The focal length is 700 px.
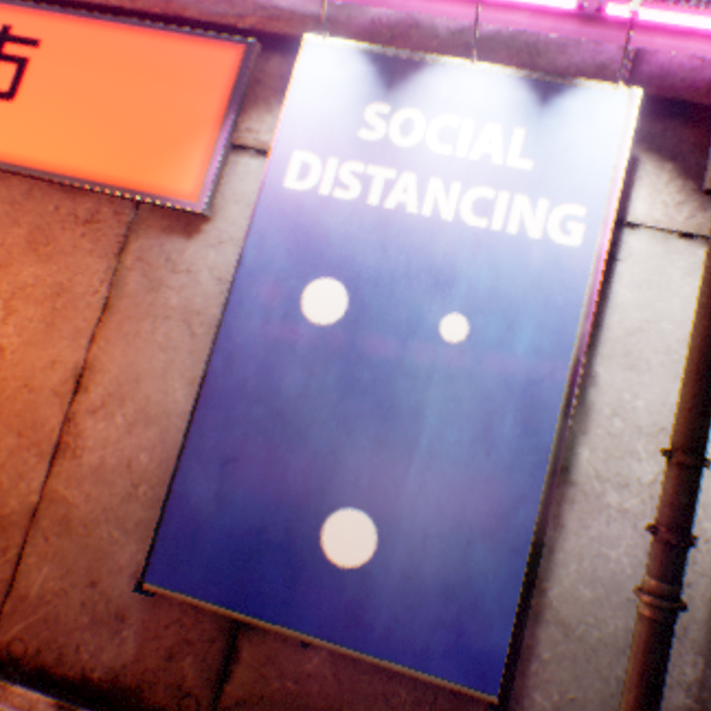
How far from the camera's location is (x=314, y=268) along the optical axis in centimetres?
537

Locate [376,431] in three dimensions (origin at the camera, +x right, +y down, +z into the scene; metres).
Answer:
(0.18, 0.52, 5.14)

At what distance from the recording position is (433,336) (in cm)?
509

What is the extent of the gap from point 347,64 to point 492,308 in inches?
90.5

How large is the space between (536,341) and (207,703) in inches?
150

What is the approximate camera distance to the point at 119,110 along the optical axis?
6559mm

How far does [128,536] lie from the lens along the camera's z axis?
630 centimetres

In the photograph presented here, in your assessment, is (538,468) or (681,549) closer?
(681,549)

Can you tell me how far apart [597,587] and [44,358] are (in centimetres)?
503

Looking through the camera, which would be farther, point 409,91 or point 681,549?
point 409,91

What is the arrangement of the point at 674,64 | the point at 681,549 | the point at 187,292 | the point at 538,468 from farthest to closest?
1. the point at 187,292
2. the point at 674,64
3. the point at 538,468
4. the point at 681,549

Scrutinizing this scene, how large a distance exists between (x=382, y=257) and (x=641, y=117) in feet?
8.20

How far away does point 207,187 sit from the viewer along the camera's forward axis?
626cm

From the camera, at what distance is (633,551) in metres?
5.23

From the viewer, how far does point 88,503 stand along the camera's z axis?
252 inches

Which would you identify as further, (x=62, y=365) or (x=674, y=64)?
(x=62, y=365)

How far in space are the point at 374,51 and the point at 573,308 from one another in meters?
2.59

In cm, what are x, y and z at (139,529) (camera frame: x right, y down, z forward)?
(-173, 139, 628)

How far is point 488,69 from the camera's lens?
514 centimetres

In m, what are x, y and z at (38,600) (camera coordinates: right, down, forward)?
(-2.54, 1.95, 6.44)

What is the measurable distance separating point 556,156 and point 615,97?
2.09ft

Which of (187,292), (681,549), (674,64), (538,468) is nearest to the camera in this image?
(681,549)

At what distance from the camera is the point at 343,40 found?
599cm
